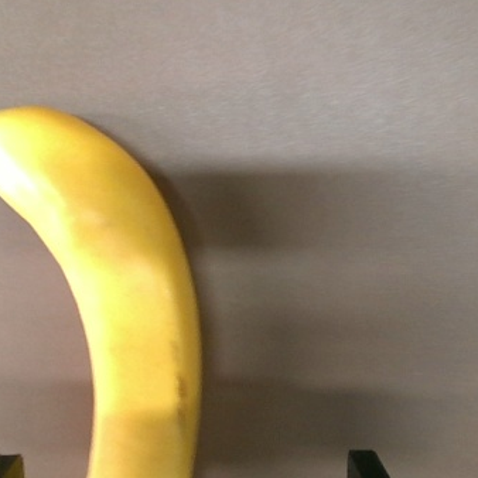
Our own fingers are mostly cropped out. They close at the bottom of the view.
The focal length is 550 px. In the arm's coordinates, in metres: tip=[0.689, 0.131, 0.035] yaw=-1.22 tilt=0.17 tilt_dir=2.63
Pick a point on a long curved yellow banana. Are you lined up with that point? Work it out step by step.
Long curved yellow banana: pixel (129, 337)
Spot straight below the gripper: (202, 426)
Offset right in the picture ~ -0.021 m
Offset up in the picture ~ 0.035 m
Picture right, in the arm's axes = (cos(yaw), sin(yaw)) = (cos(-1.22), sin(-1.22)) = (0.344, -0.939)
Picture up, in the arm's axes = (-sin(yaw), cos(yaw)) = (0.939, 0.344)
Move = offset right * picture right + offset up * picture up = -0.021 * (0.344, -0.939) + 0.035 * (0.939, 0.344) = (0.026, 0.032) m
Goal = tip + move = (0.689, 0.131) + (0.026, 0.032) = (0.715, 0.163) m
Length of the move = sqrt(0.026**2 + 0.032**2) = 0.041 m
Lined up (within 0.02 m)? 0.041 >= 0.02, so no
